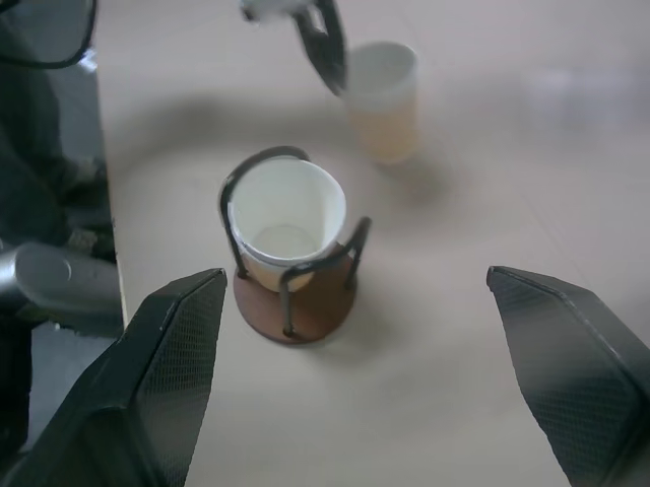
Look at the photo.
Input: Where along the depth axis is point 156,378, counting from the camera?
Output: 63 mm
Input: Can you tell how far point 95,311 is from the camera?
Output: 487 mm
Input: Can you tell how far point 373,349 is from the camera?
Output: 317 mm
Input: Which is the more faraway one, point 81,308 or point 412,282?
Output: Point 81,308
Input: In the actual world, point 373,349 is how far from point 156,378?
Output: 270 mm
